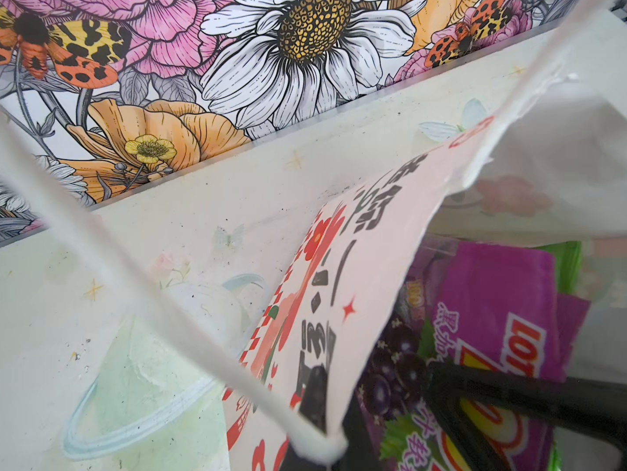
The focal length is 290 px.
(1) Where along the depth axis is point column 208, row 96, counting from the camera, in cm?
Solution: About 40 centimetres.
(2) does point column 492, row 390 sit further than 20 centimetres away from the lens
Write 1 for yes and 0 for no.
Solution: 0
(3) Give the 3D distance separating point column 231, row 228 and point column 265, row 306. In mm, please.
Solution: About 117 millimetres.
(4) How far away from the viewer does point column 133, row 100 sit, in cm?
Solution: About 38 centimetres.
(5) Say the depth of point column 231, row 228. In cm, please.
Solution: About 43 centimetres.
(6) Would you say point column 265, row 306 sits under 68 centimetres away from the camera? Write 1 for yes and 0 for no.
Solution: 1
